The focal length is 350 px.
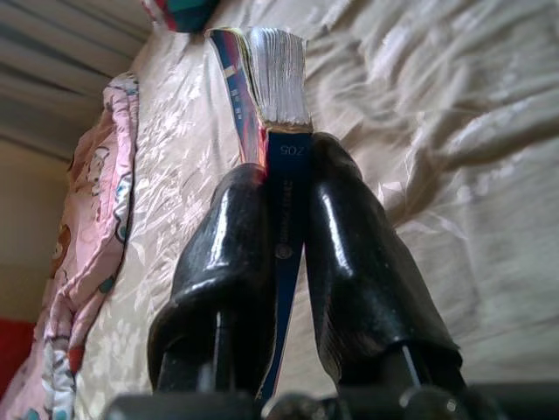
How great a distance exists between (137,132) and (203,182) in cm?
49.7

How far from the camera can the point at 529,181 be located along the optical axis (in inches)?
9.85

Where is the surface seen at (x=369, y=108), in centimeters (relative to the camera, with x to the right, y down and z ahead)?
(10.5, -11.2, 39.4)

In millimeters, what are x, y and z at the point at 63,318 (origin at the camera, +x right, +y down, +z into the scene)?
(-516, 272, 838)

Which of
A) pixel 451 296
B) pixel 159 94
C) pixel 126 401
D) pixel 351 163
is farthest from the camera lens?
pixel 159 94

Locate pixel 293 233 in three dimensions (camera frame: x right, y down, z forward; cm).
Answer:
(0.4, 0.7, 8.7)

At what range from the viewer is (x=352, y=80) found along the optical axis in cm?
43.2

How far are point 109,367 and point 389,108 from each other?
68.7 cm

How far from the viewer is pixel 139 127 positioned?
1.03 m

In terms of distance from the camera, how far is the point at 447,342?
0.07m

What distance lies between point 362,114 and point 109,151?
0.95m

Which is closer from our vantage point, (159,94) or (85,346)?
(85,346)

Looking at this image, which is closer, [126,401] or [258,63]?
[126,401]

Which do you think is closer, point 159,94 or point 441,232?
point 441,232

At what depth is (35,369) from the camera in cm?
93.7

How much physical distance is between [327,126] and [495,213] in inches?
8.95

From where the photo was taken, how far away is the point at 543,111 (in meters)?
0.26

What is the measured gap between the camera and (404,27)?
1.288ft

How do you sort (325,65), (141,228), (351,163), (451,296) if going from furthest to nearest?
(141,228), (325,65), (451,296), (351,163)

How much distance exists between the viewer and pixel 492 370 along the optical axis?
0.754ft

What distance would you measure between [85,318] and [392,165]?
785mm

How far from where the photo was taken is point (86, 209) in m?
1.11

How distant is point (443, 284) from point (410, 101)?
0.19 meters
